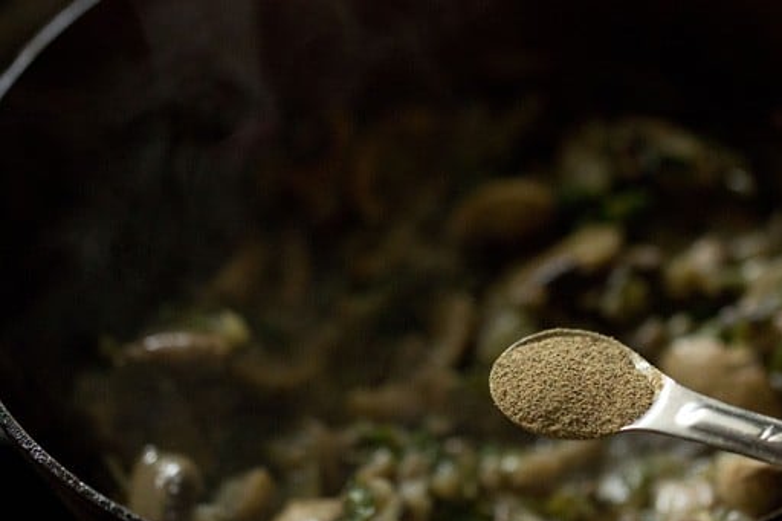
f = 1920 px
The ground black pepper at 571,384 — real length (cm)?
It's about 2.9 cm long.

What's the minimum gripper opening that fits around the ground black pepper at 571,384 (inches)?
I'd say 0.7 in.

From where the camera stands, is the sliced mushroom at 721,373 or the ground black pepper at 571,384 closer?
The ground black pepper is the nearer one.

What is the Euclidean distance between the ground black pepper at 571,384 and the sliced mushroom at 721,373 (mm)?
That's roughly 80 mm.

